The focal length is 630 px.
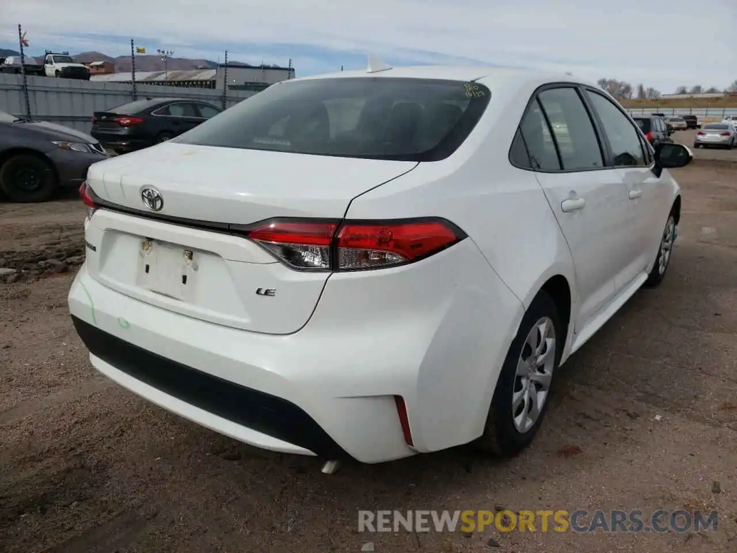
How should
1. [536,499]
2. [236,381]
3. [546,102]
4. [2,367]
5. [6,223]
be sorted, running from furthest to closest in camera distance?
1. [6,223]
2. [2,367]
3. [546,102]
4. [536,499]
5. [236,381]

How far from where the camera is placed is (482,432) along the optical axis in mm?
2350

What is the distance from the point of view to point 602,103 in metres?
3.75

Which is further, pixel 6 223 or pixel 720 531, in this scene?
pixel 6 223

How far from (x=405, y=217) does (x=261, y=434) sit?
86 centimetres

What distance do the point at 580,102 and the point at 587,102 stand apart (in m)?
0.10

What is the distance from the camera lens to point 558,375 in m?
3.55

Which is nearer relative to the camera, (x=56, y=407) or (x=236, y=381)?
(x=236, y=381)

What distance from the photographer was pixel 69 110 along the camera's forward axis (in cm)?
1688

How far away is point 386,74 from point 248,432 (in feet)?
6.10

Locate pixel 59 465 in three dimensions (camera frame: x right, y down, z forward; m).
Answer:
(-1.28, 0.78, 2.59)

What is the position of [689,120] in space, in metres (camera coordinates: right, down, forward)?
(27.00, -13.15, 52.75)

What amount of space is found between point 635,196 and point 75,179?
7.50 meters

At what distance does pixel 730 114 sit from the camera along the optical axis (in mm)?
61031

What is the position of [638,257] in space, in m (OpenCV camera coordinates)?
(1.77, -0.13, 4.12)

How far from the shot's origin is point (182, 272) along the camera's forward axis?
2170 mm

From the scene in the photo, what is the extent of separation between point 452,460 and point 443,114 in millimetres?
1444

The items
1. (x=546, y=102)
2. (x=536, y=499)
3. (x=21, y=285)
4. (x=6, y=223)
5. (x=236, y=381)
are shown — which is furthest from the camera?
(x=6, y=223)

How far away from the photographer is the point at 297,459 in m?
2.71

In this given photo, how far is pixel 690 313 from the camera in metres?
4.63

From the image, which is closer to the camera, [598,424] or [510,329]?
[510,329]

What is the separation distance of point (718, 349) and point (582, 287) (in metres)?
1.58

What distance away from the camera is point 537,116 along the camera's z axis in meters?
2.81
